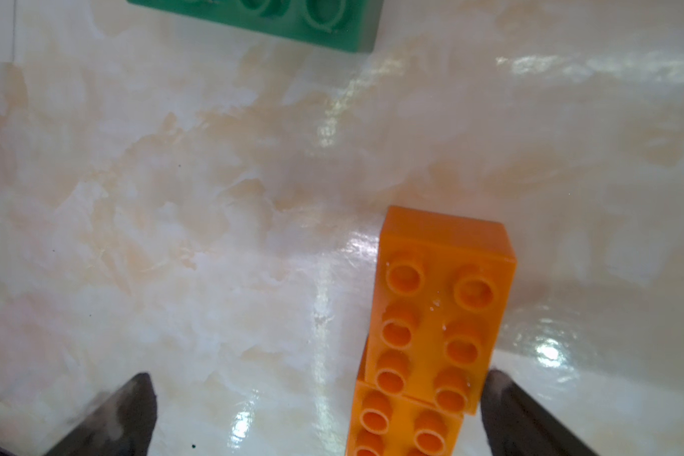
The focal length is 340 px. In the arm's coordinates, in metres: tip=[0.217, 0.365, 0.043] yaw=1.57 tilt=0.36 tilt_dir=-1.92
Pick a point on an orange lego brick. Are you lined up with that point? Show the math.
Orange lego brick: pixel (400, 444)
Spot straight below the gripper: (343, 322)
Error right in the picture: about 0.025 m
Error up in the picture: about -0.022 m
Picture right, in the arm's axes = (cos(yaw), sin(yaw)) = (cos(1.57), sin(1.57)) = (0.001, 1.000)
Picture up, in the arm's axes = (-sin(yaw), cos(yaw)) = (-1.000, 0.001)
Move = error right * picture right + error up * picture up = 0.025 * (0.001, 1.000) + (-0.022) * (-1.000, 0.001) = (0.022, 0.025) m
Goal = tip + move = (0.217, 0.365) + (0.022, 0.025) = (0.239, 0.390) m
Distance to move = sqrt(0.022^2 + 0.025^2) = 0.033 m
Lined up (within 0.02 m)? 0.033 >= 0.02, so no
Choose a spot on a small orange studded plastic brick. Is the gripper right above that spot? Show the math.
Small orange studded plastic brick: pixel (447, 258)
Spot straight below the gripper: (343, 322)
Error right in the picture: about 0.030 m
Error up in the picture: about 0.041 m
Picture right, in the arm's axes = (cos(yaw), sin(yaw)) = (cos(1.57), sin(1.57)) = (0.001, 1.000)
Picture up, in the arm's axes = (-sin(yaw), cos(yaw)) = (-1.000, 0.001)
Move = error right * picture right + error up * picture up = 0.030 * (0.001, 1.000) + 0.041 * (-1.000, 0.001) = (-0.041, 0.030) m
Goal = tip + move = (0.217, 0.365) + (-0.041, 0.030) = (0.176, 0.395) m
Distance to move = sqrt((-0.041)^2 + 0.030^2) = 0.051 m
Lined up (within 0.02 m)? 0.051 >= 0.02, so no
